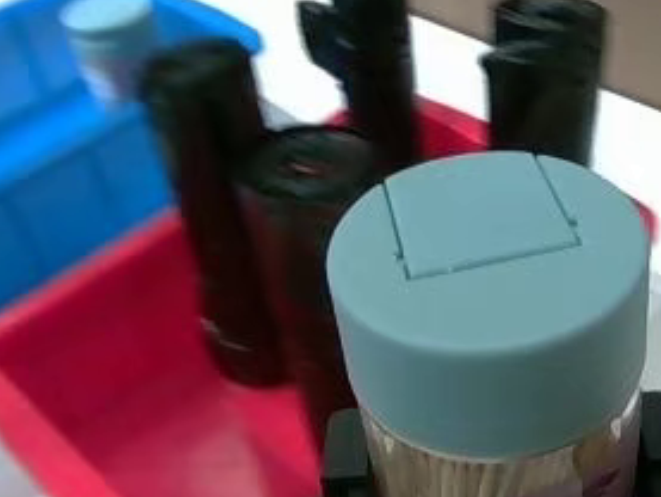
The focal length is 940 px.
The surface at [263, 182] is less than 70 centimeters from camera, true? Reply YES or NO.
YES
